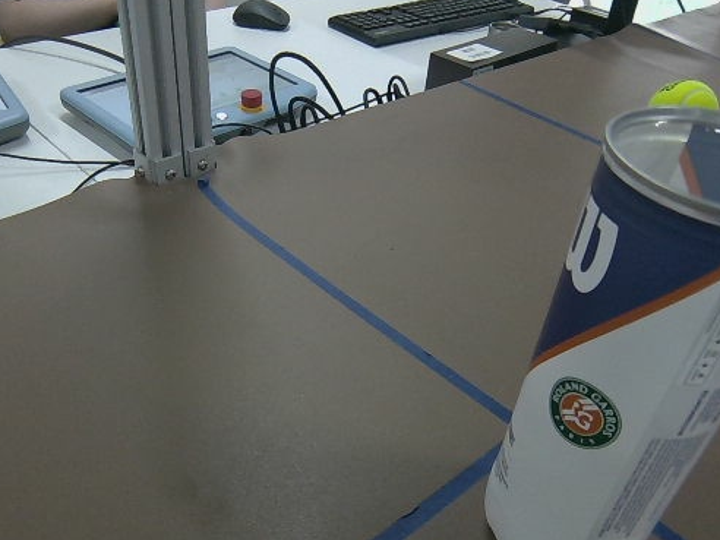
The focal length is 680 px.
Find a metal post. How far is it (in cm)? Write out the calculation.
Position in the image: (163, 28)
Edges: (128, 83), (206, 77)
Span in the image = √((206 − 128)² + (83 − 77)²) = 78 px
True span ≈ 6.4 cm
Depth = focal length × true span ÷ span in the image = 680 × 6.4 ÷ 78 = 55.8 cm
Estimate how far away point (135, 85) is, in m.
0.54
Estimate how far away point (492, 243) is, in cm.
55.8
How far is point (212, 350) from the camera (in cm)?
44.2
